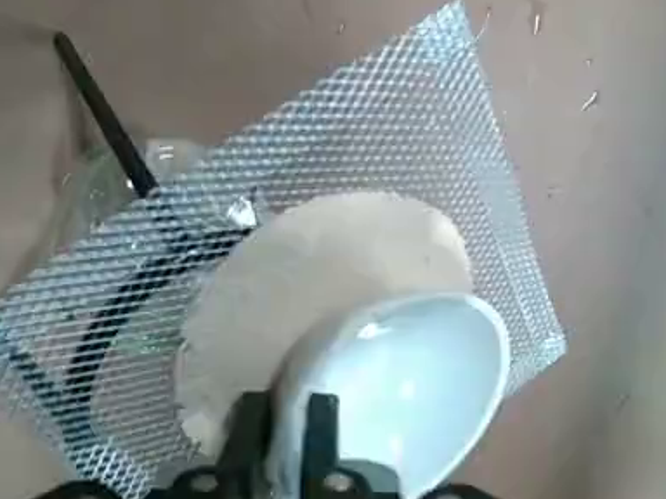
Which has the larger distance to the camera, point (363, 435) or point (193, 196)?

point (363, 435)

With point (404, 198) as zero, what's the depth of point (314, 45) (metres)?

0.115

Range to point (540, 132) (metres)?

0.363

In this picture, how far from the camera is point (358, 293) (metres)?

0.157

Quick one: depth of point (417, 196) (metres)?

0.162

